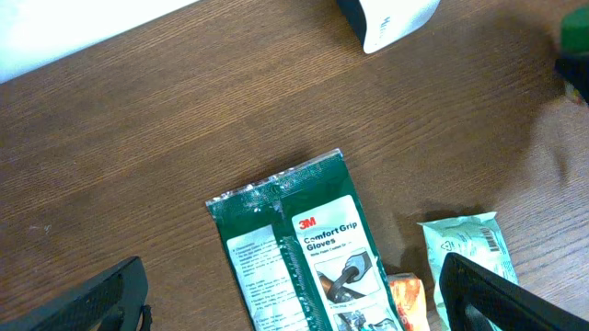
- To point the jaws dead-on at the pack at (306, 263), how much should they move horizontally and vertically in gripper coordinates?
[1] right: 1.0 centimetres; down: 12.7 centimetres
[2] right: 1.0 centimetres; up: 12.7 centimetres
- [1] right: 1.0 centimetres; down: 12.7 centimetres
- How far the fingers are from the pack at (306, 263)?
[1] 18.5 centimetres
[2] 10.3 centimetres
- [1] 18.5 centimetres
